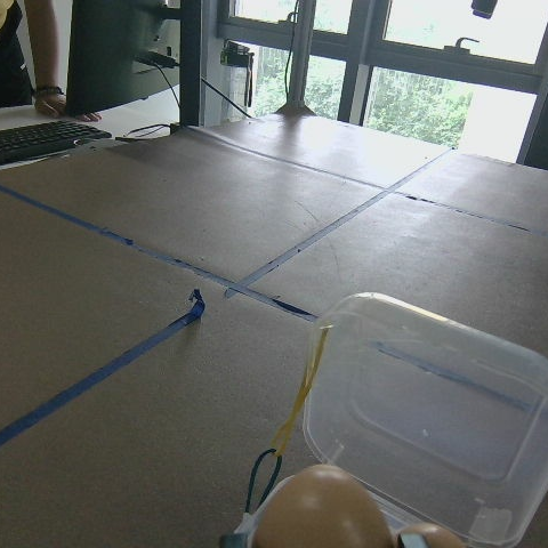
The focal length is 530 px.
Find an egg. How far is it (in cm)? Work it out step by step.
Location: (322, 508)
Endpoints: (266, 506), (377, 506)
Size in pixels = 377 − 266 = 111 px
Actual size ≈ 3.3 cm
Depth = focal length × actual size / size in pixels = 530 × 3.3 / 111 = 15.8 cm
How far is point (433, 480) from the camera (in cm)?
31.2
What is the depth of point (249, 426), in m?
0.336
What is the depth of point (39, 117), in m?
1.354
